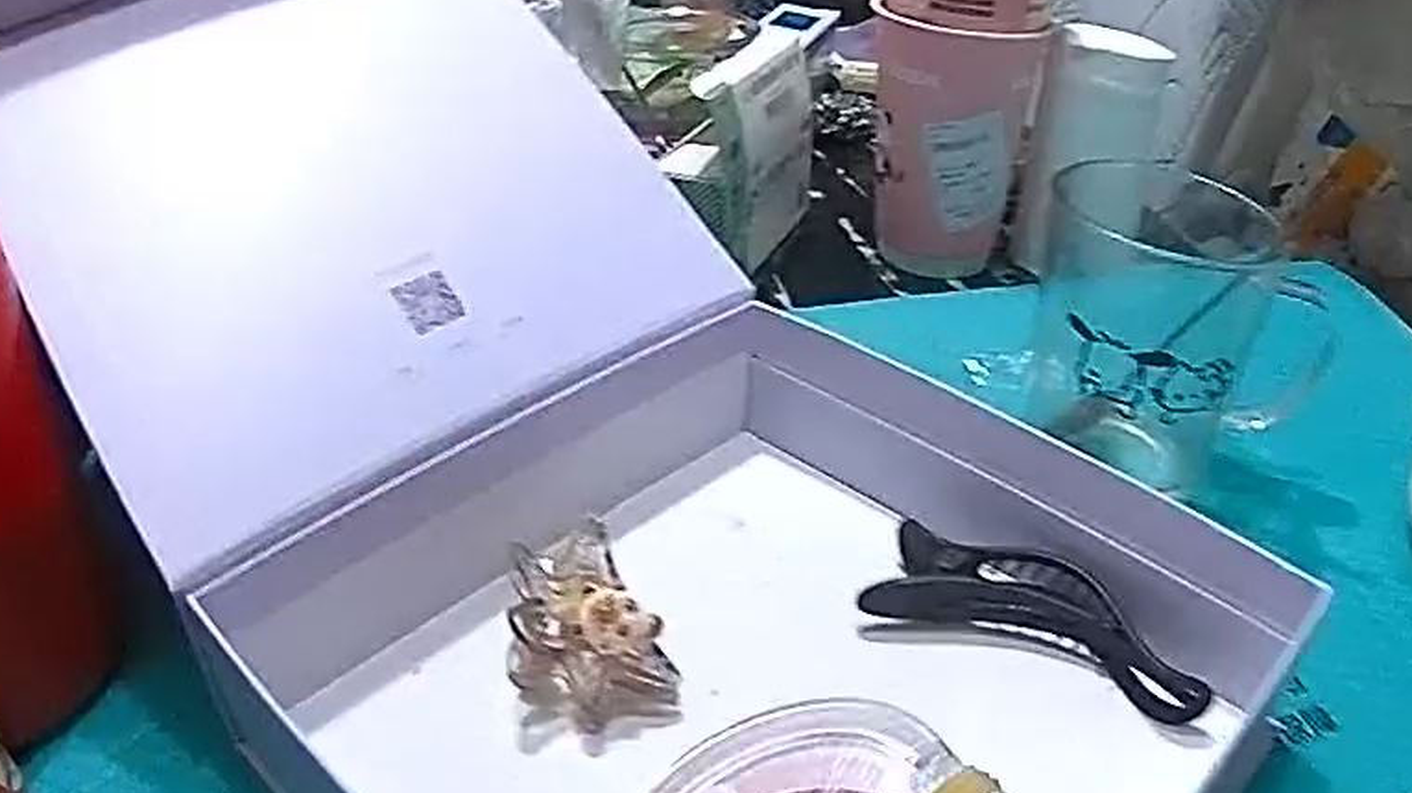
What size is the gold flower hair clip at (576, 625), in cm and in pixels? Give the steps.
Physical size ≈ 5.4 cm
Edge pixels: (550, 545), (609, 722)
Apparent size = sqrt((609 - 550)^2 + (722 - 545)^2) = 187 px
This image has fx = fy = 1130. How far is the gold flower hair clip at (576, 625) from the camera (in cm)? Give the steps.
Distance = focal length * physical size / apparent size = 1130 * 5.4 / 187 = 32.6 cm
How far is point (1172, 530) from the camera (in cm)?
32.5
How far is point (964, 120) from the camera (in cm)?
50.0
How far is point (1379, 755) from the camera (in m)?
0.324
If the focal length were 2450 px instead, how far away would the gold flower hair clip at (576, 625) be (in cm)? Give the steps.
Distance = focal length * physical size / apparent size = 2450 * 5.4 / 187 = 70.7 cm
